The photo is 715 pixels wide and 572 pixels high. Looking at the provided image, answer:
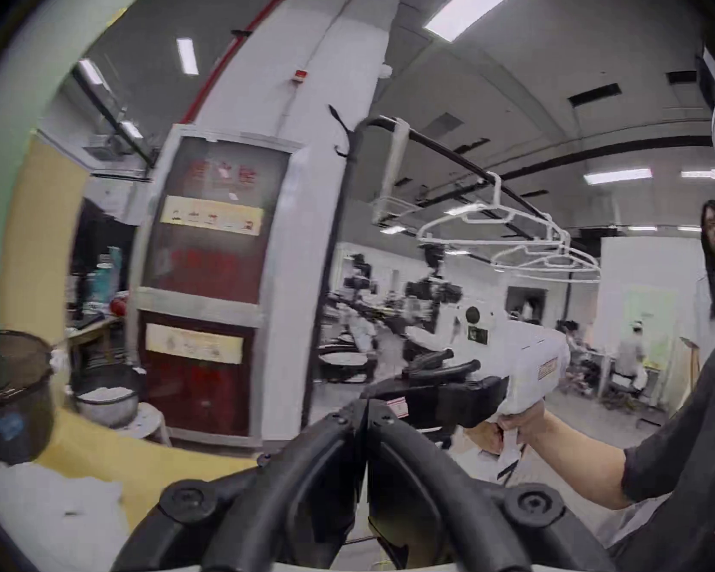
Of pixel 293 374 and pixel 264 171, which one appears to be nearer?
pixel 264 171

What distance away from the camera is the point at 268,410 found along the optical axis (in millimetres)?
1197

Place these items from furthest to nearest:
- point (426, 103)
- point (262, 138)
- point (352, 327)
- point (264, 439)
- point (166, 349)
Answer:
point (426, 103), point (352, 327), point (264, 439), point (262, 138), point (166, 349)

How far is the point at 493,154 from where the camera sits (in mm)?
4178

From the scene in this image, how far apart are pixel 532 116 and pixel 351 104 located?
3785mm

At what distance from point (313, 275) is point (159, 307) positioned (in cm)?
78.2

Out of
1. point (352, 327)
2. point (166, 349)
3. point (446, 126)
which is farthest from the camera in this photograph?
point (446, 126)

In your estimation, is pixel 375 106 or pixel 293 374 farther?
pixel 375 106

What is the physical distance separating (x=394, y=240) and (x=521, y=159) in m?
3.937

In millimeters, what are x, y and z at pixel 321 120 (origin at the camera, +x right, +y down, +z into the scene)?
(-223, -995, 1249)

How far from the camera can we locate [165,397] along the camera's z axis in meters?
0.824

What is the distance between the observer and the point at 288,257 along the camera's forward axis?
1.229m

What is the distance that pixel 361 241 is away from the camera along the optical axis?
21.245 feet

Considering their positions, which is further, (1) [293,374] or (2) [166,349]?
(1) [293,374]

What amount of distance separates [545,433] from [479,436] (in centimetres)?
9.2

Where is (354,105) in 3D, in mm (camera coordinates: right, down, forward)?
(-29, -1180, 1316)

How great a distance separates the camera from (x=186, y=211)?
84.9 centimetres

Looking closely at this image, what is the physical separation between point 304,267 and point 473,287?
19.737 feet

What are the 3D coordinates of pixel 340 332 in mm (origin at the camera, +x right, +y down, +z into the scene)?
(-226, 594, 3101)

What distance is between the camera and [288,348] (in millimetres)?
1244

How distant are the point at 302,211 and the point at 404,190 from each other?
17.566 ft

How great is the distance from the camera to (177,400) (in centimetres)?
84.8

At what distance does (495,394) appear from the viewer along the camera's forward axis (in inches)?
6.22
